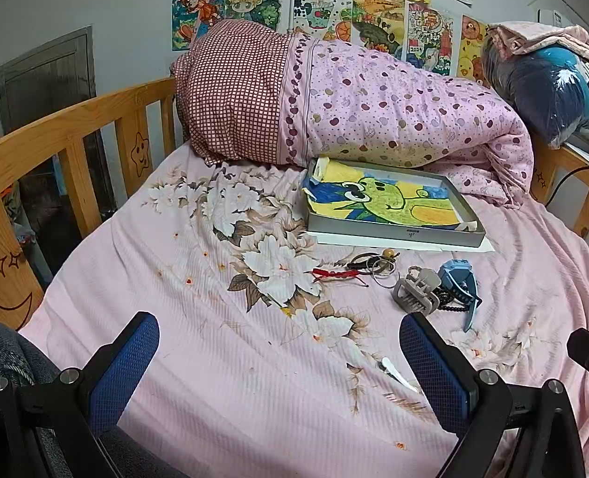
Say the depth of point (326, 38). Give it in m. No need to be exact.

Approximately 1.05 m.

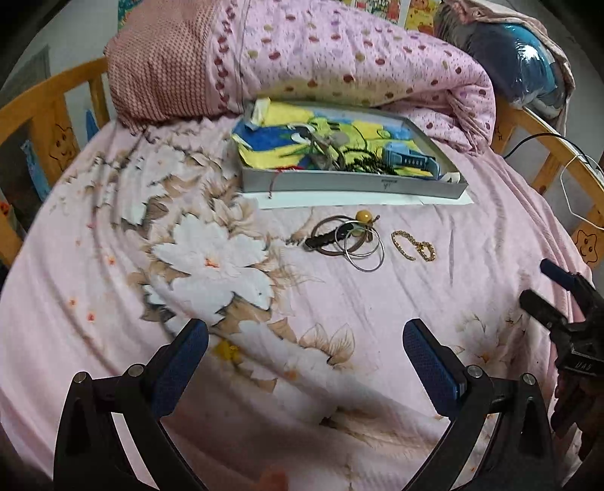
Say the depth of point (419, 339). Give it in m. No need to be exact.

Approximately 0.09 m.

